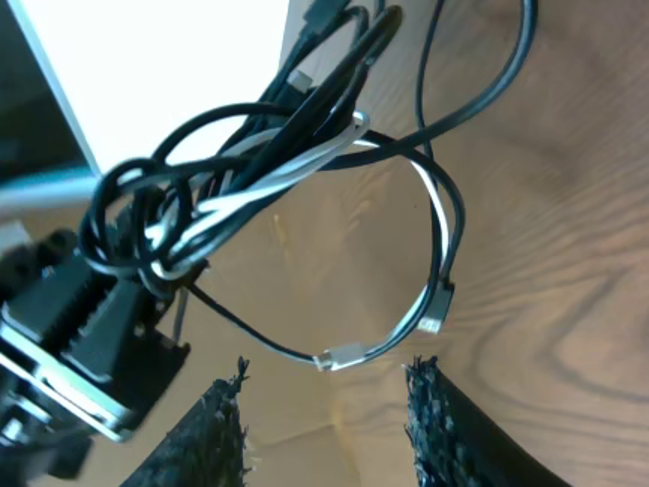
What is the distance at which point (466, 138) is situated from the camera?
1.246ft

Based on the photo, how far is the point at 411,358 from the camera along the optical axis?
22.95 inches

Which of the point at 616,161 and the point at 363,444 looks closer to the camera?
the point at 616,161

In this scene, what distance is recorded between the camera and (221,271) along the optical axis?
1034 mm

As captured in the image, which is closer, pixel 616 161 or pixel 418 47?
pixel 616 161

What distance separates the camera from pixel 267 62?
831 mm

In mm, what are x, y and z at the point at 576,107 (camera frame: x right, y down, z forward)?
(142, -77, 277)

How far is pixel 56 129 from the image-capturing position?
938mm

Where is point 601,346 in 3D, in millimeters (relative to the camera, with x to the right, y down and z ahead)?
(169, 63, 302)

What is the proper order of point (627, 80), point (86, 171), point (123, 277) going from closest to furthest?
point (123, 277) → point (627, 80) → point (86, 171)

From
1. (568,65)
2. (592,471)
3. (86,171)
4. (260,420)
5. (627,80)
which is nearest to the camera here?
(627,80)

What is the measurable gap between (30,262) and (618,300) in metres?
0.312

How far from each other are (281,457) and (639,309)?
0.806 metres

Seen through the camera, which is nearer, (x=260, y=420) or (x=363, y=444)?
(x=363, y=444)

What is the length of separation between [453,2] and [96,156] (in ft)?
2.658

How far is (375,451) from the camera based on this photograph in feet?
2.627

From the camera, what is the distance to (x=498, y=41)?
32.2 cm

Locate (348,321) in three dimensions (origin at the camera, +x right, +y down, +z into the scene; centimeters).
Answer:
(3.7, 12.4, 77.9)

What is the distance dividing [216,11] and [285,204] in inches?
16.22

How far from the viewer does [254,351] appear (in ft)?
3.237

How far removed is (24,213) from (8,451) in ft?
2.962

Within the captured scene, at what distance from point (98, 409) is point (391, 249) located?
1.323 feet

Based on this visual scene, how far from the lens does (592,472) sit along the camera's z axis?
336mm
